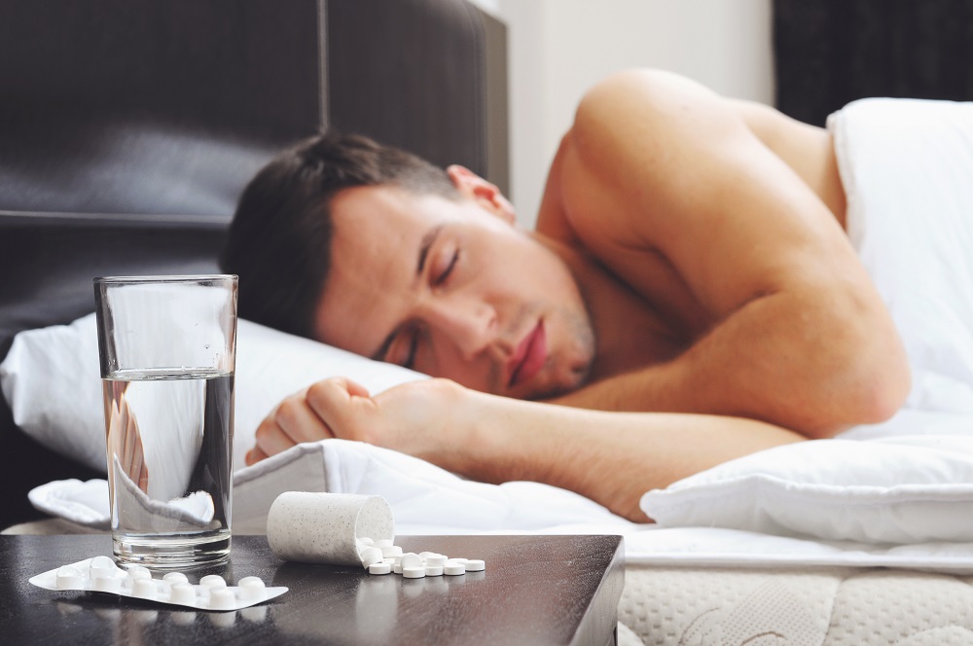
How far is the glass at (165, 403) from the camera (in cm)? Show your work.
Edge pixels: (165, 275), (165, 568)
Actual size ≈ 14.5 cm
Apparent size = 568 − 275 = 293 px
Focal length ≈ 2020 px
Depth = focal length × actual size / apparent size = 2020 × 14.5 / 293 = 100.0 cm
